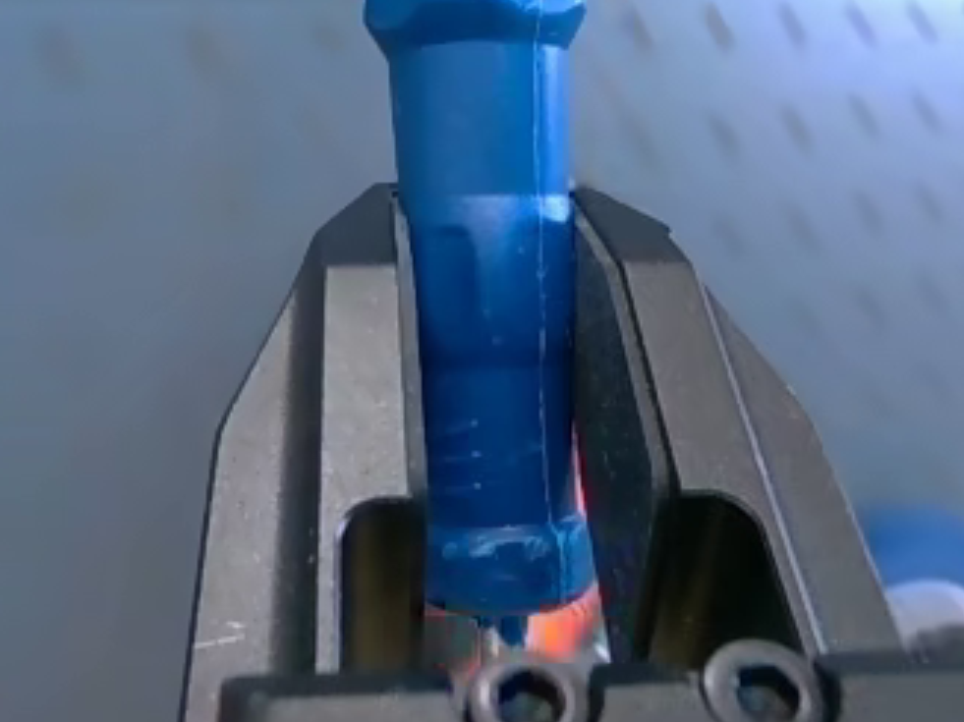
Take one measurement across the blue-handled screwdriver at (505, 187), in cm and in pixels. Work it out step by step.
Actual size ≈ 1.8 cm
Endpoints: (398, 191), (569, 186)
Size in pixels = √((569 - 398)² + (191 - 186)²) = 171 px
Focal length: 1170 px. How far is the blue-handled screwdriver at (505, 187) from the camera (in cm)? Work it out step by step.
Depth = focal length · actual size / size in pixels = 1170 · 1.8 / 171 = 12.3 cm
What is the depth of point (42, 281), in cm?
19.3
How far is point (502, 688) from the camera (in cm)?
6.3
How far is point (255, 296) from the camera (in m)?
0.215
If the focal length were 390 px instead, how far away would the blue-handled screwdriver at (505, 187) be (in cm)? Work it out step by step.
Depth = focal length · actual size / size in pixels = 390 · 1.8 / 171 = 4.1 cm
